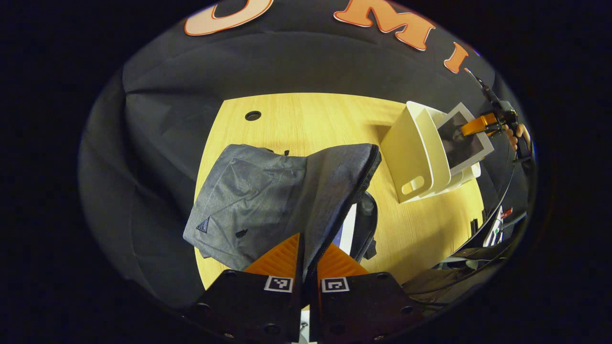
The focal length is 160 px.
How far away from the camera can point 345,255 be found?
9.9 centimetres

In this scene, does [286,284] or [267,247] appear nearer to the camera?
[286,284]

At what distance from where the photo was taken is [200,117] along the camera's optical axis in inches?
20.58

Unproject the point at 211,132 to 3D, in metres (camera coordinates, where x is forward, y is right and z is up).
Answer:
(0.433, -0.318, 0.169)

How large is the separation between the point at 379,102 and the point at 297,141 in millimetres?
477

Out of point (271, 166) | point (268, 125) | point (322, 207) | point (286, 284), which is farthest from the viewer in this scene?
point (268, 125)

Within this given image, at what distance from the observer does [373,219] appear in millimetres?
298

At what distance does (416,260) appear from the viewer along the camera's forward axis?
28.8 centimetres

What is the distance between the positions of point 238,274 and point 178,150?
83.0 centimetres

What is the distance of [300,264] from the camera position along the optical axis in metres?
0.089

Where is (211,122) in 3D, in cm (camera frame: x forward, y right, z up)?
(57.2, -43.5, 28.5)

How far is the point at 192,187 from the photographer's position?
0.710m

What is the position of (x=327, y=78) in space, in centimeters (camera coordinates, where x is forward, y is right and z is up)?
(46.6, 8.5, 42.3)

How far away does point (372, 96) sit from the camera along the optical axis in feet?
1.908

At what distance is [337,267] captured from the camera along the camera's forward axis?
8.4 cm

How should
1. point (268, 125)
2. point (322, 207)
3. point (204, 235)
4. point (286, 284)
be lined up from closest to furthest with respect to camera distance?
point (286, 284) < point (322, 207) < point (204, 235) < point (268, 125)

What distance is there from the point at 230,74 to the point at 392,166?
2.075ft

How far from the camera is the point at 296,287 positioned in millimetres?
62

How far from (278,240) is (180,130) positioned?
2.420ft

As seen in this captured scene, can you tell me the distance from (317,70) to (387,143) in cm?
37.6

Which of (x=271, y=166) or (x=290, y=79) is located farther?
(x=290, y=79)

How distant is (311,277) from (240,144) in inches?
15.27

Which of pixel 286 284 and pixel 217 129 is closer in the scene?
pixel 286 284
